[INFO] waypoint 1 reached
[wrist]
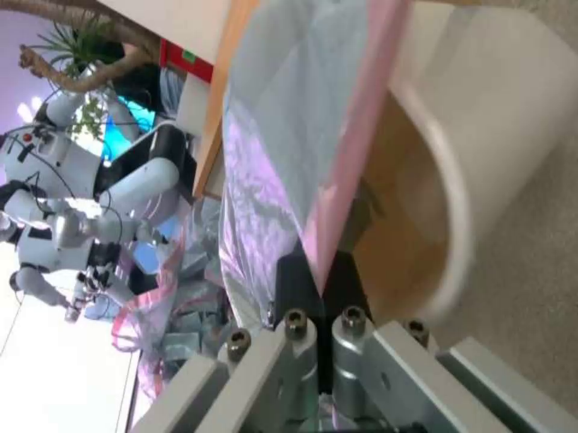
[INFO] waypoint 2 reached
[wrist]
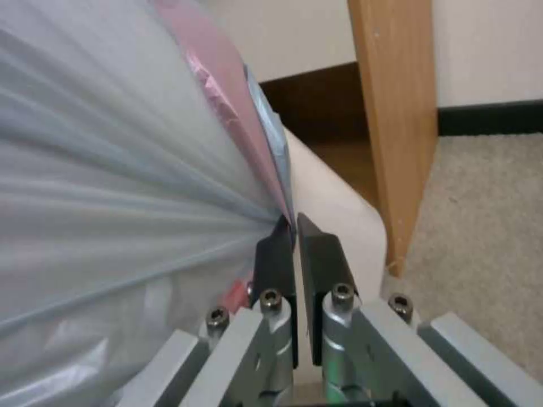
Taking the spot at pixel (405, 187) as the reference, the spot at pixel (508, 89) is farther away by 8.1 cm.
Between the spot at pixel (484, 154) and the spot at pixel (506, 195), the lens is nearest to the spot at pixel (506, 195).
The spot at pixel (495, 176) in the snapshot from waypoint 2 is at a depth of 50.7 cm.
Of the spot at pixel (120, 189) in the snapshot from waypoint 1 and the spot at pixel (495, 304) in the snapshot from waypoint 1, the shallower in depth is the spot at pixel (495, 304) in the snapshot from waypoint 1.
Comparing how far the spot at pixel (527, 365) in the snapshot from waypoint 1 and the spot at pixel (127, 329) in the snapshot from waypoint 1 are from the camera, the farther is the spot at pixel (127, 329) in the snapshot from waypoint 1.
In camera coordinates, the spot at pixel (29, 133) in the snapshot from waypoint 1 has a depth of 134.7 cm.
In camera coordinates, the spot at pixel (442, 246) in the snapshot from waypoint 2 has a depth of 46.5 cm.
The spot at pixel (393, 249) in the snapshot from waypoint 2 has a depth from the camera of 45.6 cm.
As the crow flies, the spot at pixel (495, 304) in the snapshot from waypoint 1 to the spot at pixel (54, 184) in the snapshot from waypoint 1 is 175.0 cm.
